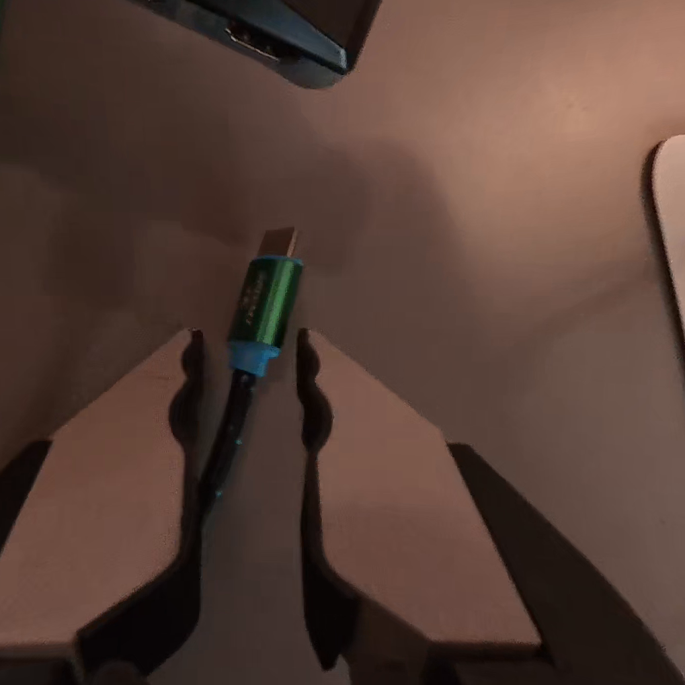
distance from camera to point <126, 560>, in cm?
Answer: about 6.7 centimeters
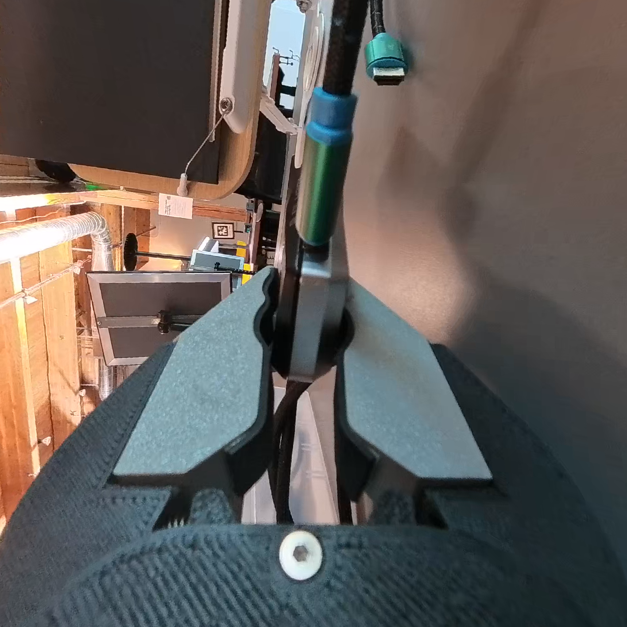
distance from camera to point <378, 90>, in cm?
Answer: about 21.1 centimeters
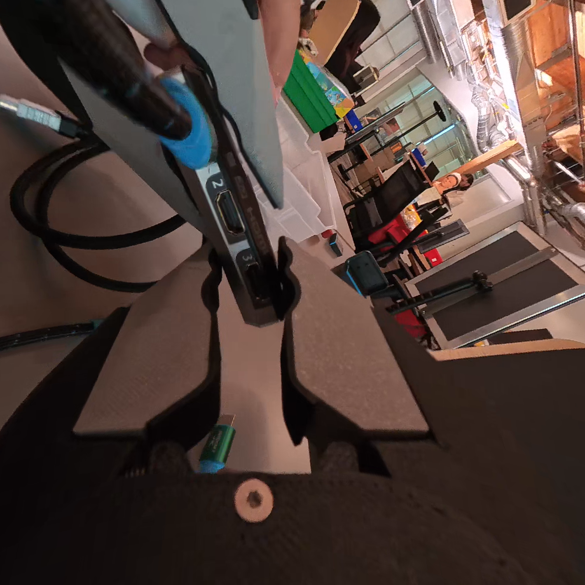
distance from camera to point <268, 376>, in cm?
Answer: about 34.0 centimeters
